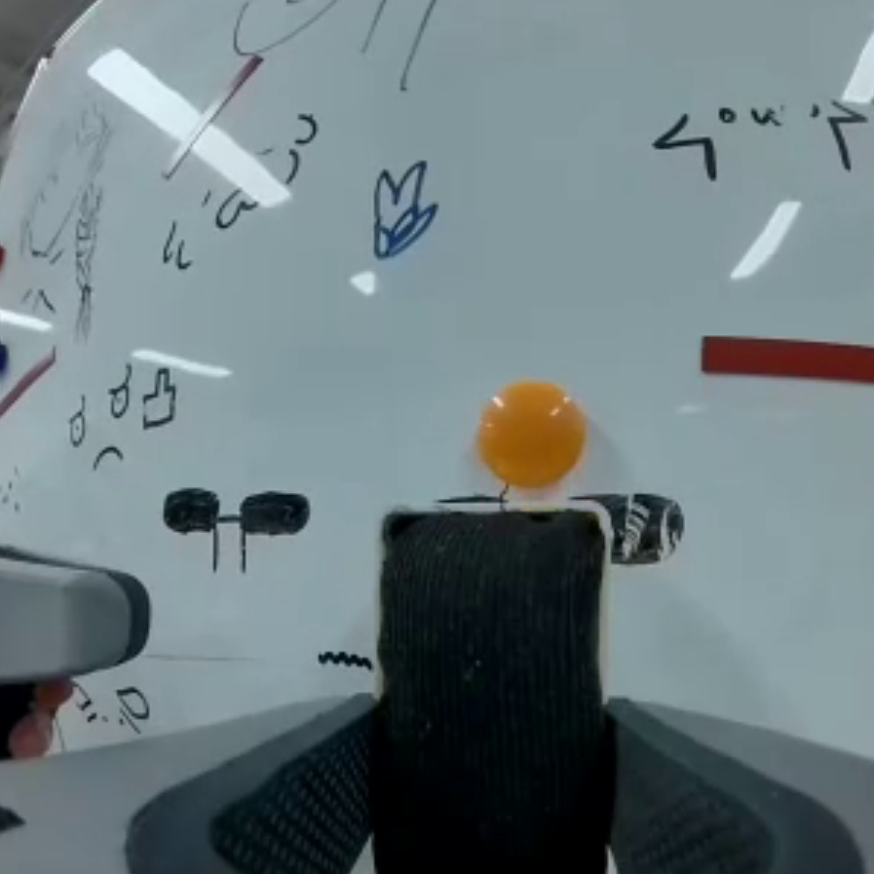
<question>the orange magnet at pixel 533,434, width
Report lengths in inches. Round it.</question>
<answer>It's about 1 in across.</answer>
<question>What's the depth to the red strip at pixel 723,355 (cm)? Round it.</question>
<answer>Depth: 11 cm.</answer>
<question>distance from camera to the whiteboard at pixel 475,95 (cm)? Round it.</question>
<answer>13 cm, roughly.</answer>
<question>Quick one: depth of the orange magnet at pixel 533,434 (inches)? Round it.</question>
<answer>Its depth is about 5 in.</answer>
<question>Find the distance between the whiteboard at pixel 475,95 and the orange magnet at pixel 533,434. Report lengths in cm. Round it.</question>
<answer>It comes to 13 cm.</answer>
